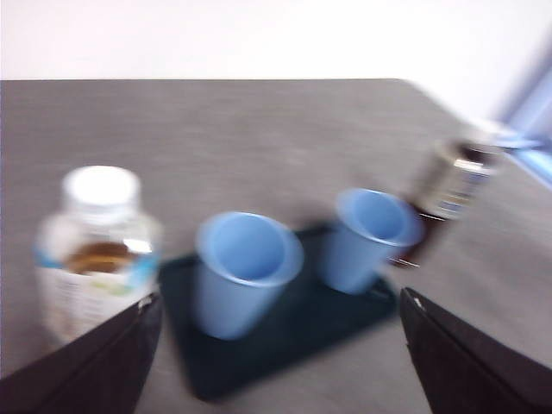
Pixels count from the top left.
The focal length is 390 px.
Question: whether the point at (x=347, y=277) is farther from the viewer than the pale bottle located at (x=97, y=250)
Answer: yes

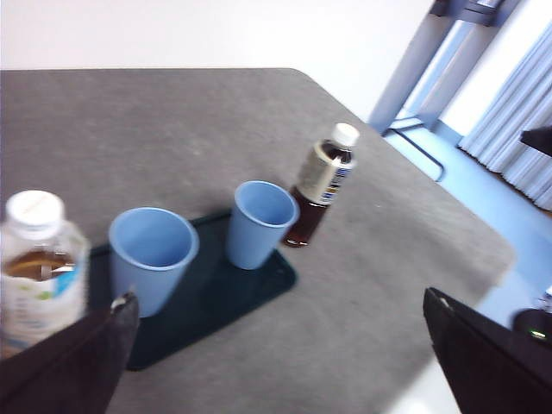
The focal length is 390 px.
Question: whether the point at (x=34, y=176) is farther from the viewer than the pale bottle located at (x=34, y=259)
Answer: yes

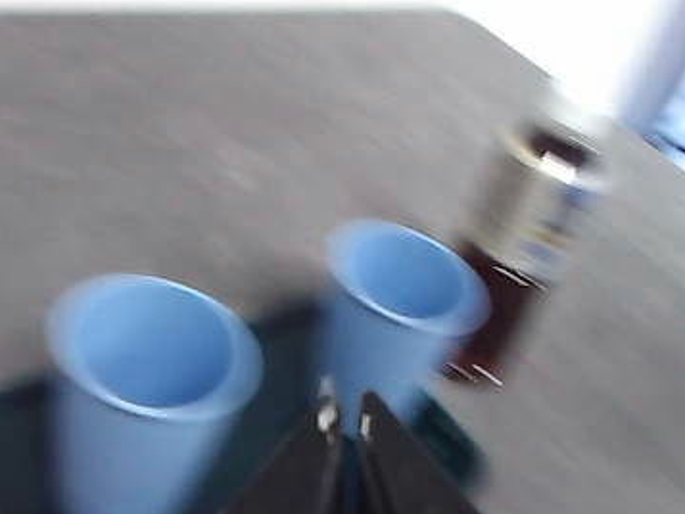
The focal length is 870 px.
Question: whether the point at (x=436, y=374) is farther from the viewer than the point at (x=300, y=16)
Answer: no

